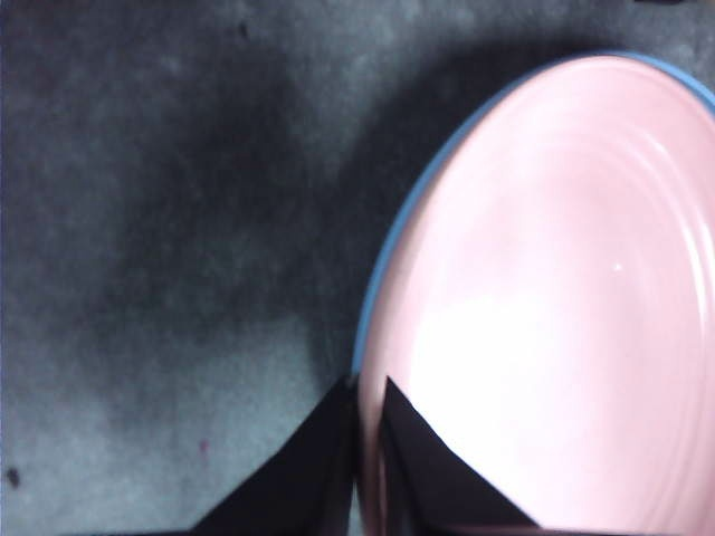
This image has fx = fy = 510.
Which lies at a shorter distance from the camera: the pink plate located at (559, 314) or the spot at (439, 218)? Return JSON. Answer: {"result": "spot at (439, 218)"}
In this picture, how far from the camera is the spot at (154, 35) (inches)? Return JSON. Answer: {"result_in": 5}
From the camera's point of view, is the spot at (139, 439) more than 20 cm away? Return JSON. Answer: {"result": false}
